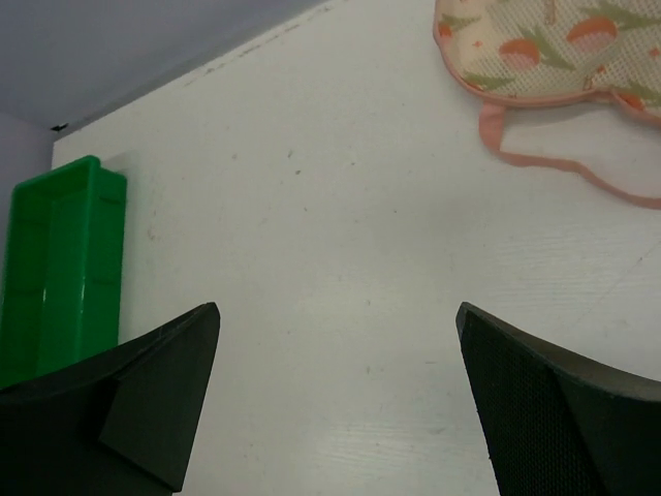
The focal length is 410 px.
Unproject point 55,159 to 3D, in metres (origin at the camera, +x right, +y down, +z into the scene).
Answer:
(-0.544, -0.182, 0.770)

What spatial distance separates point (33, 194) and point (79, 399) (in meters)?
0.818

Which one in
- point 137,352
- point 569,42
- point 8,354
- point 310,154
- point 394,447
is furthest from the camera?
point 8,354

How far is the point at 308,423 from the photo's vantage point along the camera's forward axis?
0.418m

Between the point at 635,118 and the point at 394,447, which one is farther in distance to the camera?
the point at 394,447

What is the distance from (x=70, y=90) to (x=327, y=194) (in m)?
0.558

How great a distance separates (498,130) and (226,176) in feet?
1.090

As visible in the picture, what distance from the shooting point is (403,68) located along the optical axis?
1.371ft

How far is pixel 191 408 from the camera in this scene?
12.2cm

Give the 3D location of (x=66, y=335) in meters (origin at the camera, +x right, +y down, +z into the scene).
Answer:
(-0.448, 0.133, 0.661)

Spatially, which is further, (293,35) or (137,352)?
(293,35)

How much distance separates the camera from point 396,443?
37.0cm

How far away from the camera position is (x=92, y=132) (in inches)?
28.01

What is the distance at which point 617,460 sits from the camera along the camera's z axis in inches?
2.51

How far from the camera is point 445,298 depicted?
366 mm

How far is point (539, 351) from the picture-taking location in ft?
0.313

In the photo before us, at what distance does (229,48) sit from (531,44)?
421mm
